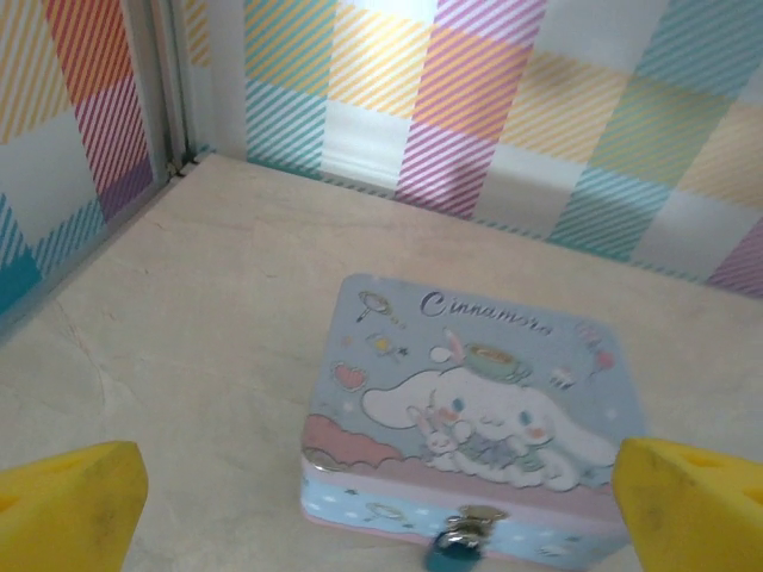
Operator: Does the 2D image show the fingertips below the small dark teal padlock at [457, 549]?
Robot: No.
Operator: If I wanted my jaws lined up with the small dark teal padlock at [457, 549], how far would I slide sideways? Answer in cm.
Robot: 4.0 cm right.
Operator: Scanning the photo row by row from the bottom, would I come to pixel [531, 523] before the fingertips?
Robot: Yes.
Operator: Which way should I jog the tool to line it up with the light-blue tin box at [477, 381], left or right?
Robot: Right.
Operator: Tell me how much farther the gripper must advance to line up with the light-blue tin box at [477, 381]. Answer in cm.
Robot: 13.2 cm.
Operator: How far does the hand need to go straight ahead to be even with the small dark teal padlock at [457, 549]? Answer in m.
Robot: 0.082 m.
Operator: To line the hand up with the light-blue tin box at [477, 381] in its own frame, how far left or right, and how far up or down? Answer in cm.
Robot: 5.4 cm right / 8.1 cm down.
